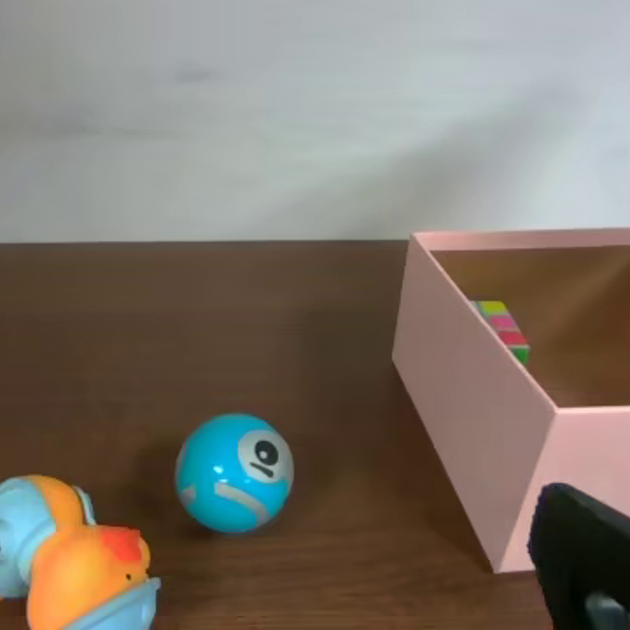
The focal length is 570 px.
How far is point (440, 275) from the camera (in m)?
0.33
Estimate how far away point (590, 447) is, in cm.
23.3
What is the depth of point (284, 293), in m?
0.52
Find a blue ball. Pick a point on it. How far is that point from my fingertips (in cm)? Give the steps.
Where the fingertips would meet: at (261, 517), depth ≈ 9.5 cm
Blue ball: at (233, 461), depth ≈ 26.0 cm
Ahead = object depth − fingertip depth = 26.0 − 9.5 = 16.5 cm
Right of the fingertips ≈ -1.5 cm
Down from the fingertips ≈ 3.3 cm
Straight-line distance = √(ahead² + right² + down²) = √(16.5² + (-1.5)² + 3.3²) = 16.9 cm
